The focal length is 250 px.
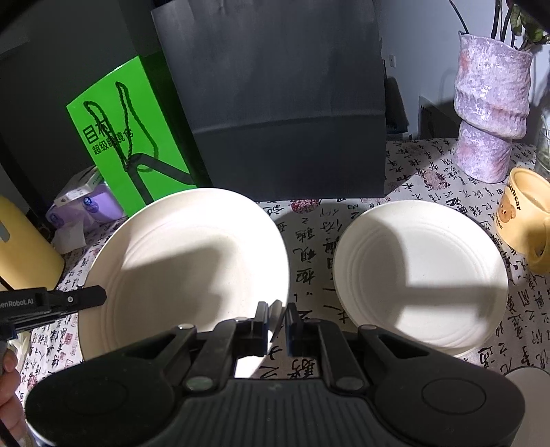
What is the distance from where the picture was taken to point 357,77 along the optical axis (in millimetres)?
227

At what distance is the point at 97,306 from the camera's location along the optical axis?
0.589 ft

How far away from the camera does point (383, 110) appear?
0.815 ft

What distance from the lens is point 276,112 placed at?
0.284 m

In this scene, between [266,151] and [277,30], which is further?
[266,151]

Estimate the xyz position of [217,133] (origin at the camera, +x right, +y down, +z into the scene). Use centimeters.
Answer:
(-8.0, -15.8, 32.1)

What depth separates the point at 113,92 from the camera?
0.264 metres

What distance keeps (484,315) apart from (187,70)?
0.448 m

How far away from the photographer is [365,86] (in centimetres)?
23.2

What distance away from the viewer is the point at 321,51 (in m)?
0.213

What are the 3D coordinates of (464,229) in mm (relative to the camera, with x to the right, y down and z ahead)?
(232, -23, 251)

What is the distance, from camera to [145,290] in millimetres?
206

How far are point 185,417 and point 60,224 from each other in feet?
2.186

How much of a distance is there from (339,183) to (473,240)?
7.87 inches

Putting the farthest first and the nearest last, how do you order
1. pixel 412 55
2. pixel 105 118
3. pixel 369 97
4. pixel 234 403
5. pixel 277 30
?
pixel 412 55
pixel 105 118
pixel 369 97
pixel 277 30
pixel 234 403

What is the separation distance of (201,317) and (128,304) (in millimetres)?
80

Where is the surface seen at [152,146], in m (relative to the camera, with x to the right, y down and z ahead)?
(-0.187, -0.155, 0.336)

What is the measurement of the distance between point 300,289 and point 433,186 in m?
0.271

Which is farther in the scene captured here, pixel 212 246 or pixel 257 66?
pixel 257 66

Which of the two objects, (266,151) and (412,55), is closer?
(266,151)

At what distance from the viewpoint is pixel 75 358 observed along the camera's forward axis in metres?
0.276

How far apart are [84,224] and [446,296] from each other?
0.676 m

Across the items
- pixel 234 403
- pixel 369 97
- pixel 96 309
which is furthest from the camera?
pixel 369 97
